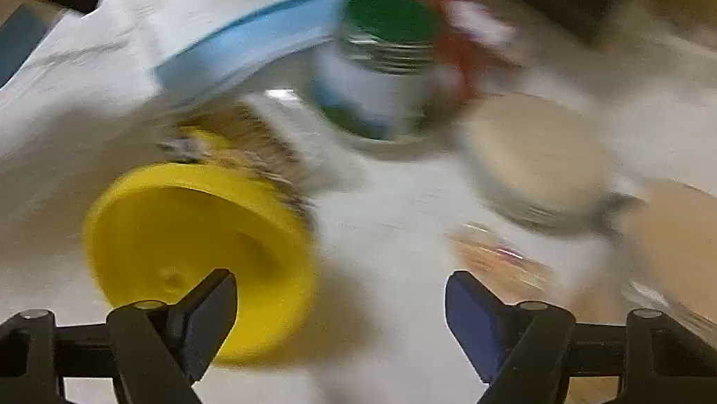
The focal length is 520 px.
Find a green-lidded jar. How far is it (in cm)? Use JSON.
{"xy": [373, 77], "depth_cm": 28.4}
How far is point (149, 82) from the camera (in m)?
0.343
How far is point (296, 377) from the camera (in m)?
0.213
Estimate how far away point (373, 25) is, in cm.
29.3
